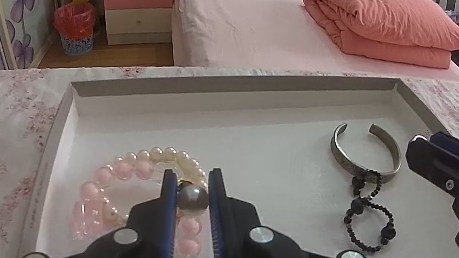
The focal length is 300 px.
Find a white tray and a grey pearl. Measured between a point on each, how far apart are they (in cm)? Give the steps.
White tray: pixel (265, 129), depth ≈ 24.1 cm
Grey pearl: pixel (192, 197), depth ≈ 11.7 cm
Gap across the image ≈ 6.2 cm
Depth gap = 24.1 - 11.7 = 12.4 cm
Straight-line distance = sqrt(gap across the image^2 + depth gap^2) = sqrt(6.2^2 + 12.4^2) = 13.9 cm
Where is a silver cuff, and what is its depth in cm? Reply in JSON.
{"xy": [378, 132], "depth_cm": 23.5}
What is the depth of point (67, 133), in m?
0.207
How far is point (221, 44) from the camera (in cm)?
103.8
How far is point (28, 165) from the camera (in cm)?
20.0
